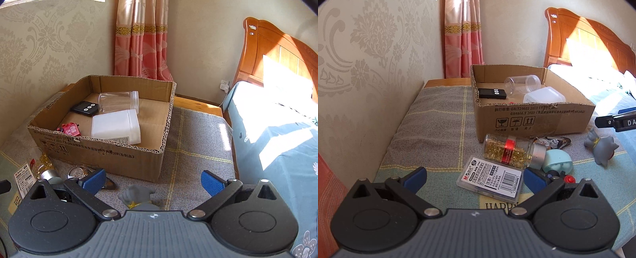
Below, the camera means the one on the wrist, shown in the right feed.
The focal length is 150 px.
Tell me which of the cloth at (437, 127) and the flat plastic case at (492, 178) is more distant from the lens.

Looks like the cloth.

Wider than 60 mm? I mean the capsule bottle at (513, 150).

Nope.

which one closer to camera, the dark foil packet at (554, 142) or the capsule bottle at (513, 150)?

The capsule bottle sits closer.

